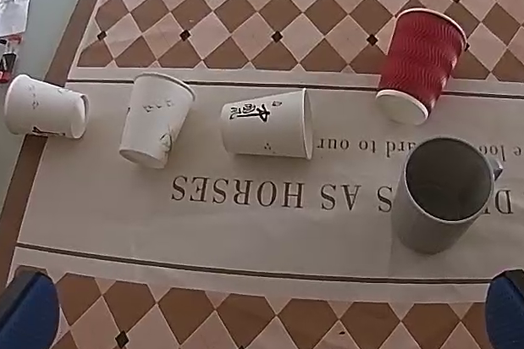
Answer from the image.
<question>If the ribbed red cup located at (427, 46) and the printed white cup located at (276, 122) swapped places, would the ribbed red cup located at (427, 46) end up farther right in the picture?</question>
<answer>no</answer>
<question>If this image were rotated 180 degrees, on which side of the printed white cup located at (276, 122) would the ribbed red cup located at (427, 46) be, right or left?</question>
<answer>left</answer>
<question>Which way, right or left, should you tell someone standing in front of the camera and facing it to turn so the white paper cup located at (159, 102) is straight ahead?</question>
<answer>right</answer>
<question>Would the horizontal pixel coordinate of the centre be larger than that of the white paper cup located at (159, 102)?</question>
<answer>yes</answer>
